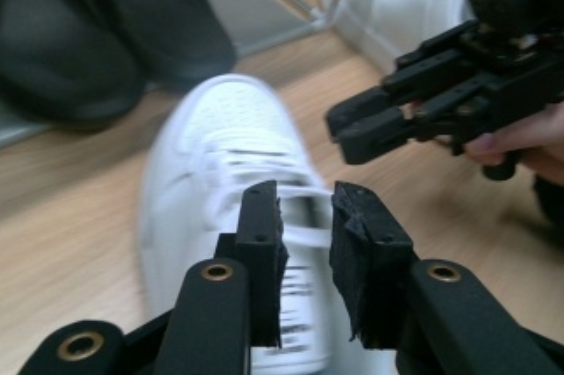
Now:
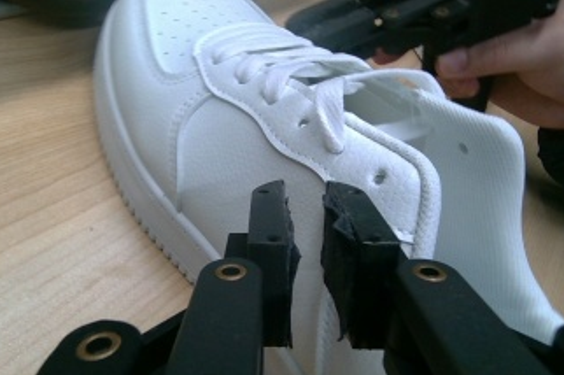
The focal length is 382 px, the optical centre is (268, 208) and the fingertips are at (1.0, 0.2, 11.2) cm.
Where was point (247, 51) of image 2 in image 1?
[230, 150]
